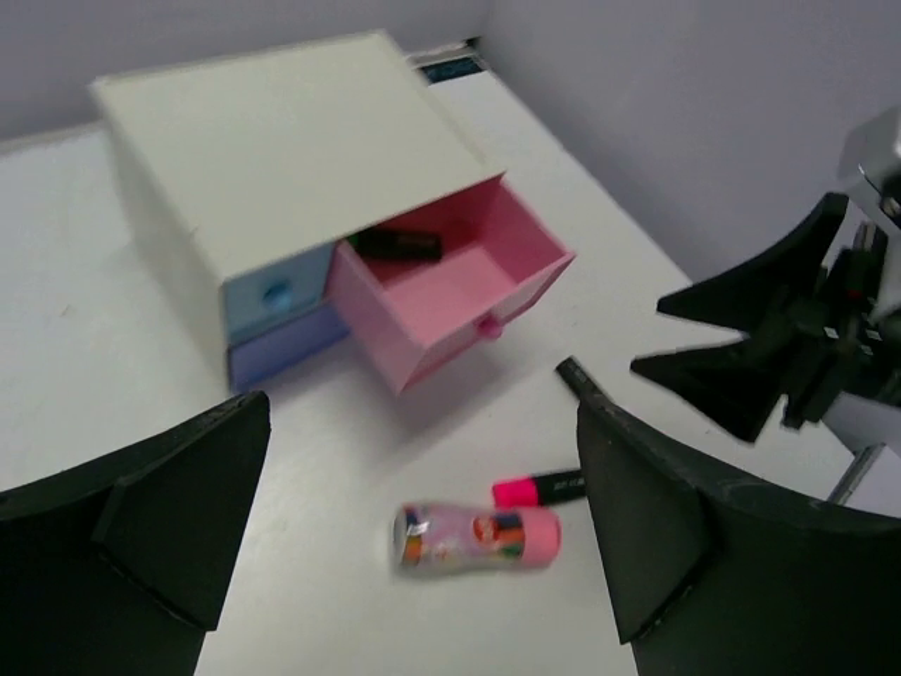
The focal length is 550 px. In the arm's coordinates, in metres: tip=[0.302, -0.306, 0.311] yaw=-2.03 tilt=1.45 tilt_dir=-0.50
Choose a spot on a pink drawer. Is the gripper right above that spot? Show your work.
Pink drawer: pixel (493, 231)
Spot straight below the gripper: (299, 578)
Gap right in the picture: about 0.110 m
Gap up in the picture: about 0.255 m
Picture right, in the arm's axes = (cos(yaw), sin(yaw)) = (cos(-2.03), sin(-2.03)) = (-0.443, -0.896)
Picture up, in the arm's axes = (-sin(yaw), cos(yaw)) = (0.896, -0.443)
Move = gap right * picture right + gap up * picture up = 0.110 * (-0.443, -0.896) + 0.255 * (0.896, -0.443) = (0.180, -0.212) m
Goal = tip + move = (0.302, -0.306) + (0.180, -0.212) = (0.482, -0.518) m
Length of the move = sqrt(0.180^2 + (-0.212)^2) = 0.278 m
Lined up (within 0.02 m)? 0.278 >= 0.02, so no
